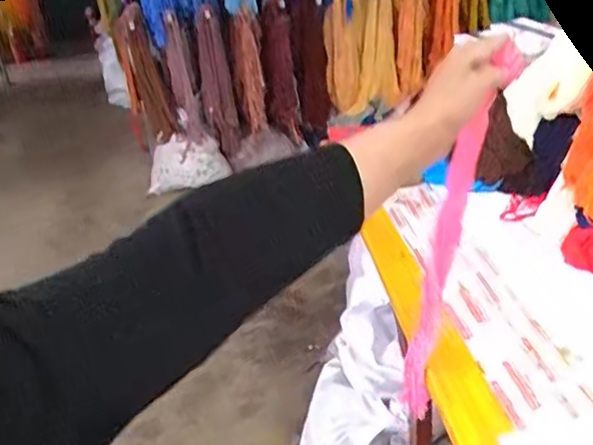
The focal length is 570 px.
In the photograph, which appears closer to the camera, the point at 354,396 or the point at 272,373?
the point at 354,396

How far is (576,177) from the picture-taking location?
1.000m

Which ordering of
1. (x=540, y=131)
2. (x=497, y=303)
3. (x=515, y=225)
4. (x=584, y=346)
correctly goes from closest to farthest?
(x=584, y=346), (x=497, y=303), (x=515, y=225), (x=540, y=131)

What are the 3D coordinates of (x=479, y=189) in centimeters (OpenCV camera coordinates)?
(37.6, -6.7, 117.7)

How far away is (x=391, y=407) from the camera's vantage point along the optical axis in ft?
3.945

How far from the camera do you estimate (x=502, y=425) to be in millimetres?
617

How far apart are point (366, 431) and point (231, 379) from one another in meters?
0.583

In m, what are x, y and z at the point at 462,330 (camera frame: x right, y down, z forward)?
(0.225, 0.146, 0.776)

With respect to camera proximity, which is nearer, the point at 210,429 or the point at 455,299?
the point at 455,299

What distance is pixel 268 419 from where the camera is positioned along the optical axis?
1597 millimetres

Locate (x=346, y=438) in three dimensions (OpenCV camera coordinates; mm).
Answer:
(101, 439, 1162)

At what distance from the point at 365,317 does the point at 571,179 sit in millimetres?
449

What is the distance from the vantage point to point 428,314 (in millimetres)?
711

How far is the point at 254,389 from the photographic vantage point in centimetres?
163.4

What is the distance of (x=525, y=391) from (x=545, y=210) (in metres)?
0.483

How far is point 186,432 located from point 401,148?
1.332 metres

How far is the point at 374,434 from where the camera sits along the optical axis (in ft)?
3.797

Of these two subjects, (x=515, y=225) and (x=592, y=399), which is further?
(x=515, y=225)

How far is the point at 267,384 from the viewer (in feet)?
5.377

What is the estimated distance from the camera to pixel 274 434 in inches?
62.55

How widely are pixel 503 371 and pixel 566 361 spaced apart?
0.083 m

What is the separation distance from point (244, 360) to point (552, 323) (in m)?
1.064

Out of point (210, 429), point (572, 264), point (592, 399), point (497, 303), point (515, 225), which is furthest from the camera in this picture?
point (210, 429)
